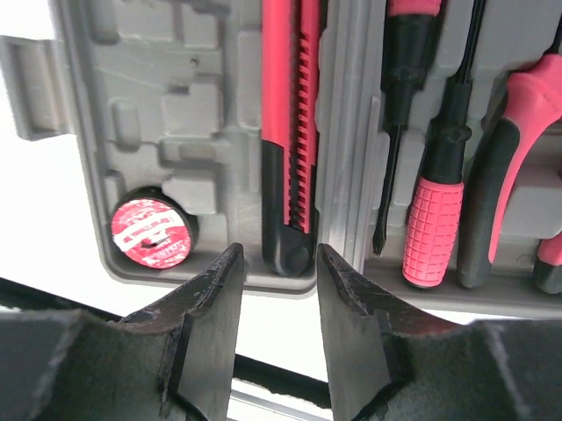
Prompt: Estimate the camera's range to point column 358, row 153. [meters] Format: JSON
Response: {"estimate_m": 0.149}

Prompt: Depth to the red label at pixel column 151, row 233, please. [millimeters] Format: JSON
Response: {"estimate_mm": 181}

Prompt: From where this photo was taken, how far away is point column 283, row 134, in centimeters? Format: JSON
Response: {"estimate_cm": 14.7}

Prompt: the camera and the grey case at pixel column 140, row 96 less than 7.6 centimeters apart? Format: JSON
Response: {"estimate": false}

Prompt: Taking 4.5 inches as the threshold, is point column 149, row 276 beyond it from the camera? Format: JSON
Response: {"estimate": true}

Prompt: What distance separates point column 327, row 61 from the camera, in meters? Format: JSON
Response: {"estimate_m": 0.139}

